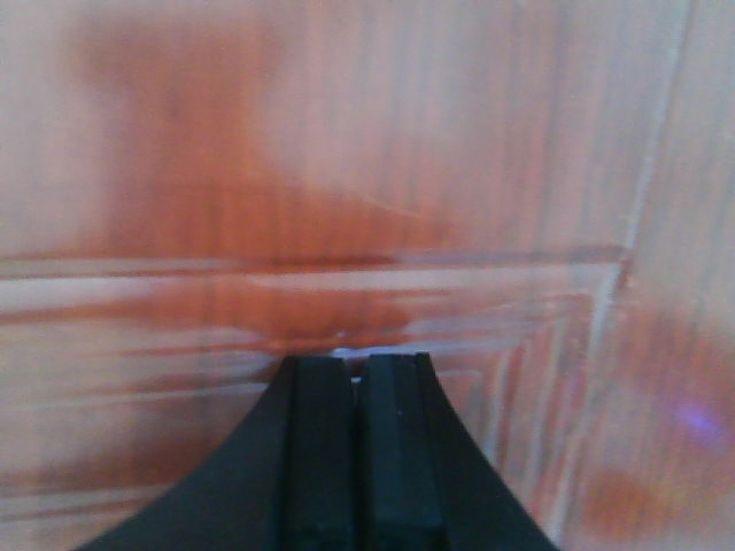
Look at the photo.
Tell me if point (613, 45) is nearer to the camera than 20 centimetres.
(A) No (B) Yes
B
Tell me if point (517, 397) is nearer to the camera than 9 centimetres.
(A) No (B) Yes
A
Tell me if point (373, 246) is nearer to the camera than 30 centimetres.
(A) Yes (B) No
A
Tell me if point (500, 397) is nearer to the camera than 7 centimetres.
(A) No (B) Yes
A
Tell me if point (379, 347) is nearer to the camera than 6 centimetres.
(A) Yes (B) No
B
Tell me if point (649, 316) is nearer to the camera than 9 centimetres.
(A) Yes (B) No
B
